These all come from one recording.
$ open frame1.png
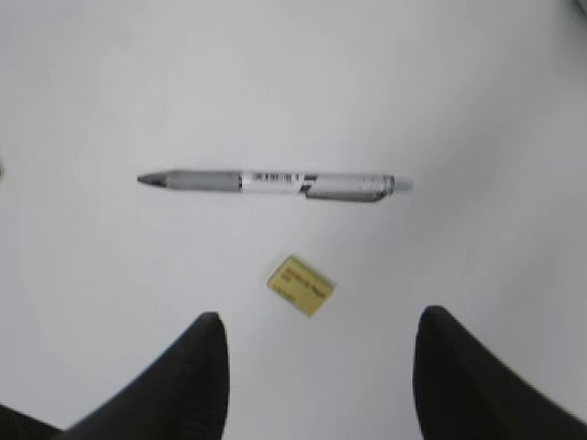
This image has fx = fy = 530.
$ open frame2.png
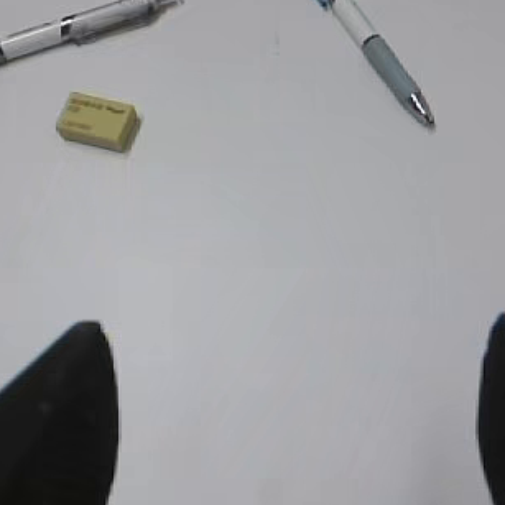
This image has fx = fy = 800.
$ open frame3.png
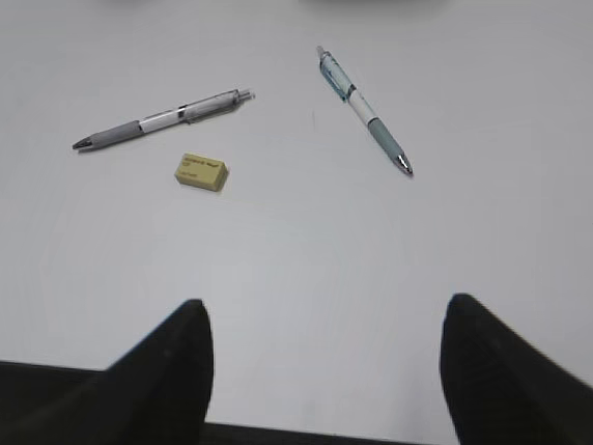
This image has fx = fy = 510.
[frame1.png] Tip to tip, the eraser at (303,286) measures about 1.3in.
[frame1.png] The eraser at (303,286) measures 0.9in across.
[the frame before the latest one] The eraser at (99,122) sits 15.0in from the camera.
